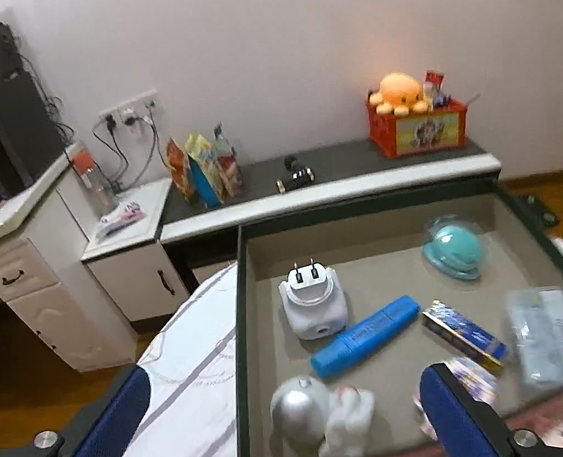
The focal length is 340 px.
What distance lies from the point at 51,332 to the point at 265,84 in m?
1.177

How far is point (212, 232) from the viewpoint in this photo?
102.7cm

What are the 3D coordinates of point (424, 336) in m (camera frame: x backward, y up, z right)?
(-0.252, -0.086, 0.118)

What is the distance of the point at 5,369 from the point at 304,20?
211.1 centimetres

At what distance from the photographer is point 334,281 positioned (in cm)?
27.6

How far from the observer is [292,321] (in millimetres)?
268

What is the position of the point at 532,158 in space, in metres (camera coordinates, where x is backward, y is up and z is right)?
(-1.406, 0.411, 1.301)

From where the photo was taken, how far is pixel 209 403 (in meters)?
0.246

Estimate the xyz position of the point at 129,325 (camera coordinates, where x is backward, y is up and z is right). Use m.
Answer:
(-1.212, -0.369, -0.603)

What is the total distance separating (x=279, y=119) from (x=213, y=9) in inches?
19.12

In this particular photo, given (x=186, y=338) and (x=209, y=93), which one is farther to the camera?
(x=209, y=93)

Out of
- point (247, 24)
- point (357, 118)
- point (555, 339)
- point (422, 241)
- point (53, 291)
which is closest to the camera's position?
point (555, 339)

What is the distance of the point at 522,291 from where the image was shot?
0.735 feet

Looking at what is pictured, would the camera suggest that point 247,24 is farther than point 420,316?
Yes

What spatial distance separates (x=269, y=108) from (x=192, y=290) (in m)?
0.717

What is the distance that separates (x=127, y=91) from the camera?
108.3 centimetres

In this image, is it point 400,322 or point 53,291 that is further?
point 53,291

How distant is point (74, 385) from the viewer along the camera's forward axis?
111.8cm

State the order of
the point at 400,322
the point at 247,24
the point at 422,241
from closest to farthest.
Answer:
the point at 400,322 < the point at 422,241 < the point at 247,24

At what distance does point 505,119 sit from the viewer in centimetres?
128.6

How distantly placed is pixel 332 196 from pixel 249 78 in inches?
20.63

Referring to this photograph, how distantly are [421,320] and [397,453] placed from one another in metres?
0.138

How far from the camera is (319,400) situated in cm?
18.8
